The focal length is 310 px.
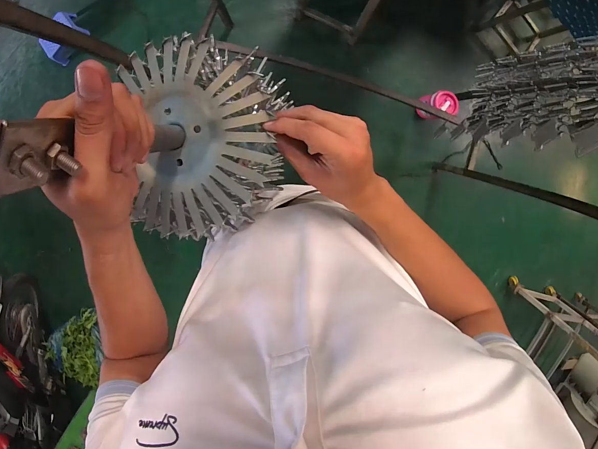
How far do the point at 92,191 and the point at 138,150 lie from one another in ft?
0.17

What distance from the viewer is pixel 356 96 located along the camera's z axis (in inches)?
60.57

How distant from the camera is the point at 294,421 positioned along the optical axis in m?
0.15

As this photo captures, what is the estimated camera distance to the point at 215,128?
0.29 meters

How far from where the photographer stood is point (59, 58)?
1150 millimetres

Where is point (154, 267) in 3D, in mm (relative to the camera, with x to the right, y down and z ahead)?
(-721, 223, 1440)

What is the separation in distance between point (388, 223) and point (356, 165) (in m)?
0.10

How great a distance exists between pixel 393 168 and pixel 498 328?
1377 mm

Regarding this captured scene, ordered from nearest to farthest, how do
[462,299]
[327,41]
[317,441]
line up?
1. [317,441]
2. [462,299]
3. [327,41]

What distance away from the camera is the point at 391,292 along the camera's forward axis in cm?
22.8

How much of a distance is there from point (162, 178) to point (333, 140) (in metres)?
0.18

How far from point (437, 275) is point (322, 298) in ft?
0.60

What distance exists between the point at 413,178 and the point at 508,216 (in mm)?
679

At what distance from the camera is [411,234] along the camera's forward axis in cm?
35.8

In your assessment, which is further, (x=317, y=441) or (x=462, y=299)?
(x=462, y=299)

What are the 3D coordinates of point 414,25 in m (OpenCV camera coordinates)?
(0.660, -1.116, 1.426)

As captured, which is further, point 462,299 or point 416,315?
point 462,299

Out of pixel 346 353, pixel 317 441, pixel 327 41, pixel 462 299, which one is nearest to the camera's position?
pixel 317 441

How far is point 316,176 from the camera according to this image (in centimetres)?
30.7

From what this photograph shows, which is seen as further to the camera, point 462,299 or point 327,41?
point 327,41

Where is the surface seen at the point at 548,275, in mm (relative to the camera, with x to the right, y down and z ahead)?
(1924, 427, 1827)

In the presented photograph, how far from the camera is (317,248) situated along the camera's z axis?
0.964 ft

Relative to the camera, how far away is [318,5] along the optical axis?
127.7 centimetres
